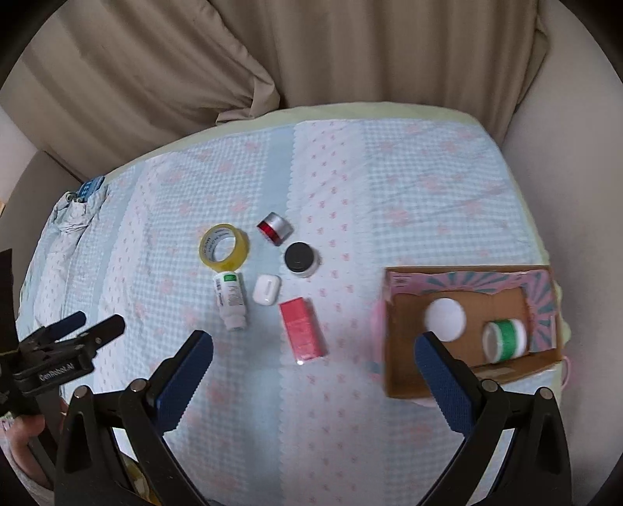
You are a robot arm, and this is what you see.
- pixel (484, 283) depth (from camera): 0.301 metres
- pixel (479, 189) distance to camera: 0.403 metres
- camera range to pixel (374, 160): 0.474 metres
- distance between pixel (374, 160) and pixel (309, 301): 0.332 metres
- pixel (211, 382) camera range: 0.364 metres
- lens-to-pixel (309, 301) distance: 0.392 metres
